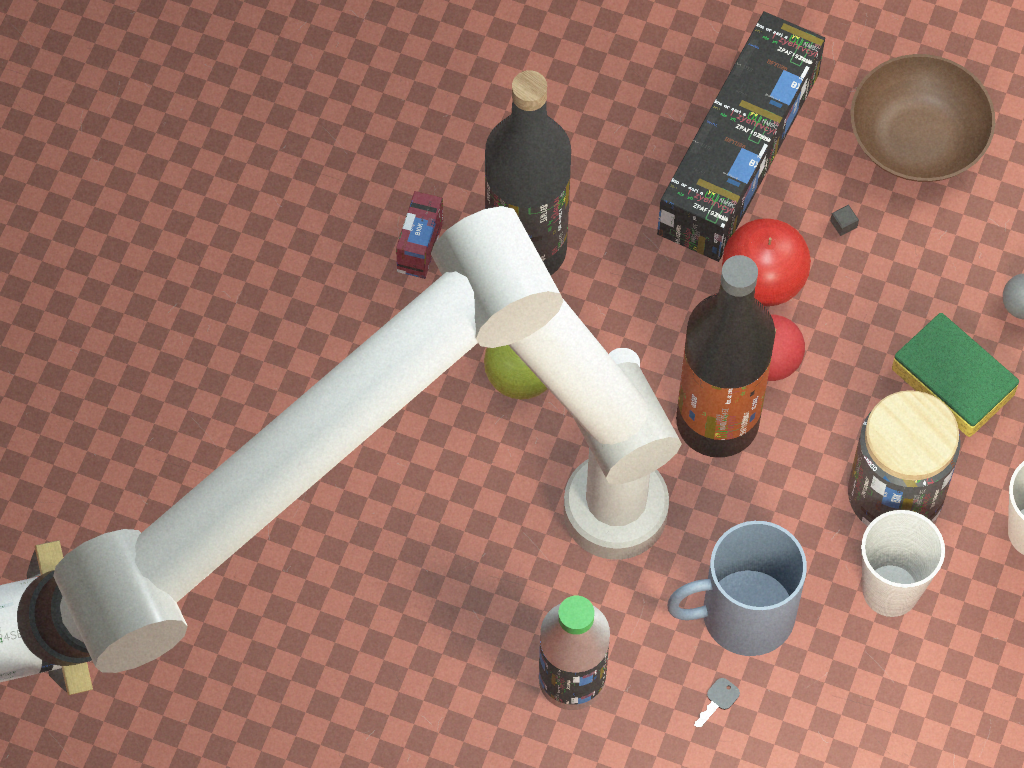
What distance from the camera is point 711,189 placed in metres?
3.104

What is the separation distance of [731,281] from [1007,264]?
1.457ft

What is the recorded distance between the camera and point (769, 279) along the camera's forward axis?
3.075 meters

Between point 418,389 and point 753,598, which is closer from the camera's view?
point 418,389

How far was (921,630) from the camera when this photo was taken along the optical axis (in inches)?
118.20

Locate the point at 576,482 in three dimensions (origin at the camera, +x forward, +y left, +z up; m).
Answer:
(3.022, -0.057, -0.088)

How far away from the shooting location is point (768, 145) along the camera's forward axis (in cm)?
312.9

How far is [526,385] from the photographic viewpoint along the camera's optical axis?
3.049 meters

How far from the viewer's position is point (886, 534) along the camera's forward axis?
2970 millimetres

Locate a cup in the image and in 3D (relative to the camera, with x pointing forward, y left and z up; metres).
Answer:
[899, 561], at (3.014, -0.344, -0.158)

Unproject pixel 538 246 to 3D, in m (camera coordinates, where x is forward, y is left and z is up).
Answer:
(3.078, -0.024, 0.125)

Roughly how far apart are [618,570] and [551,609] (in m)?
0.153

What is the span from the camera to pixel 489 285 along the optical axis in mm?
2460

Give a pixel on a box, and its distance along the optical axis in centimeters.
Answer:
(419, 234), 310.7 centimeters

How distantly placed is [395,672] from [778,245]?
520 millimetres

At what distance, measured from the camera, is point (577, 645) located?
2.852 m

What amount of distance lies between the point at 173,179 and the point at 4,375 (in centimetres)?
25.0

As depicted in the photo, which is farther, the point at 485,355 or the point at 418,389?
the point at 485,355
